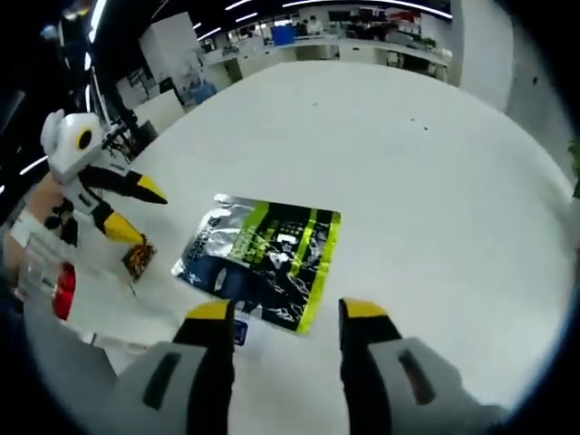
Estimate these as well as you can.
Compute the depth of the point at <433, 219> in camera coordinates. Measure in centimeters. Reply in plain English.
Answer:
Looks like 15.8 cm.
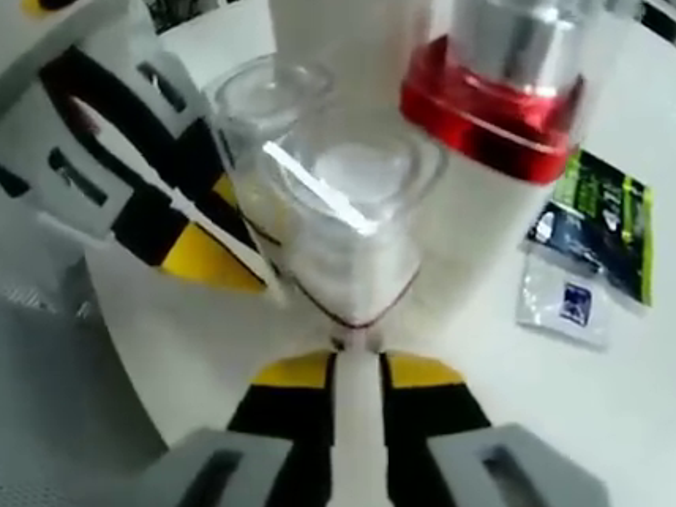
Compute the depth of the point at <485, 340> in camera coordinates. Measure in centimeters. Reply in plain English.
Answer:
Looks like 15.2 cm.
